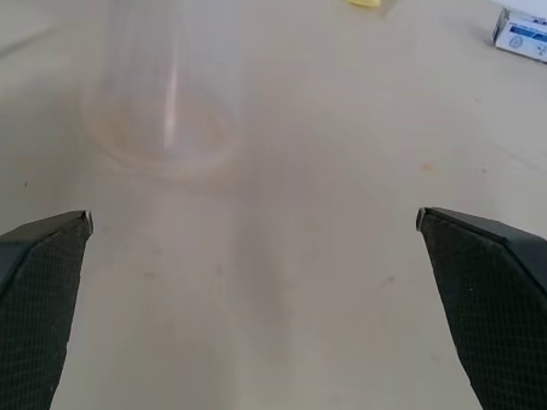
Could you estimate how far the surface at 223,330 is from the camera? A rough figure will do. 181 mm
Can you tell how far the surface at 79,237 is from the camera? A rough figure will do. 92 mm
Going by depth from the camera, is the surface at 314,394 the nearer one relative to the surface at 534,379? No
